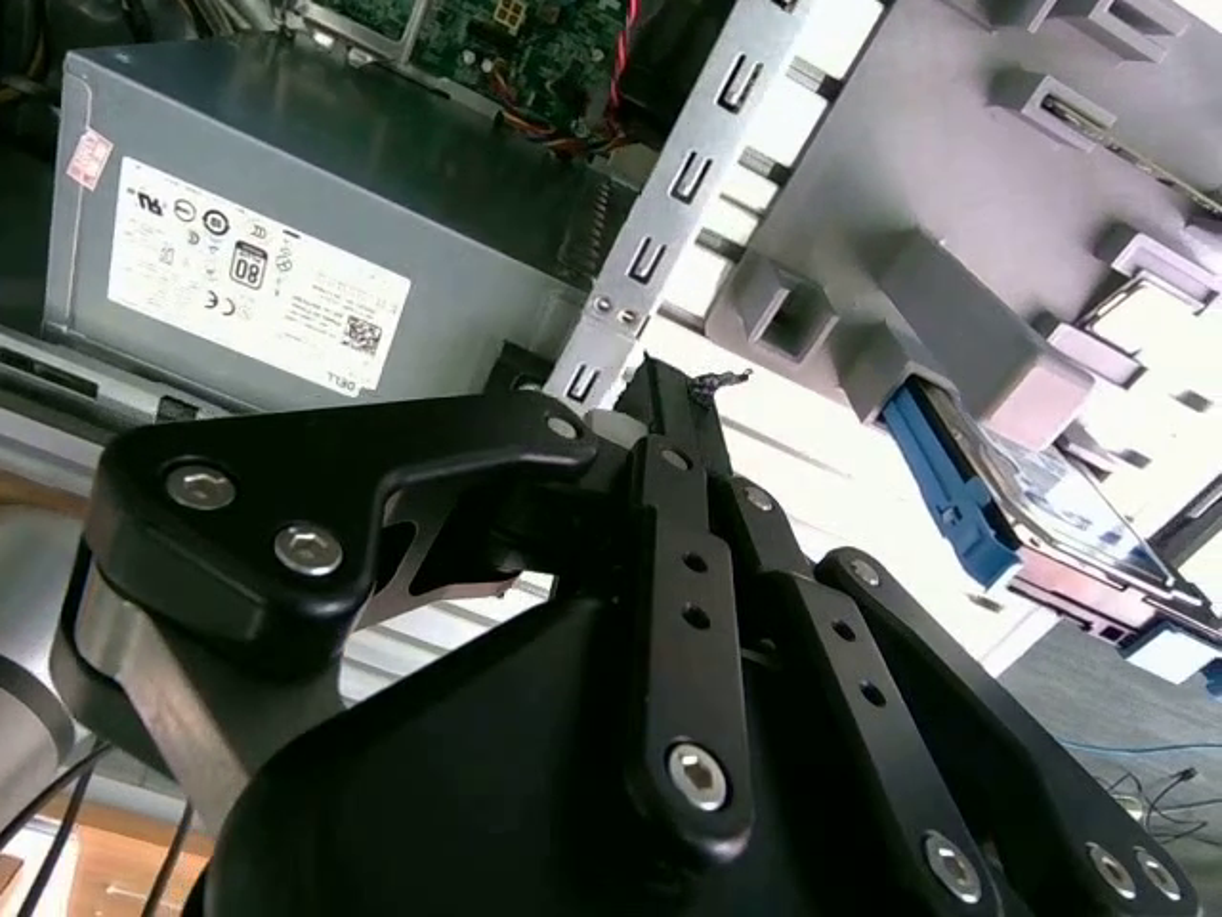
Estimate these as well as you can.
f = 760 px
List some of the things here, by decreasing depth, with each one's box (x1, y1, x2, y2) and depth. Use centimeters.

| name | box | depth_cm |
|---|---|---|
| green circuit board | [412, 0, 626, 132] | 29.9 |
| grey power supply unit | [44, 34, 632, 409] | 19.7 |

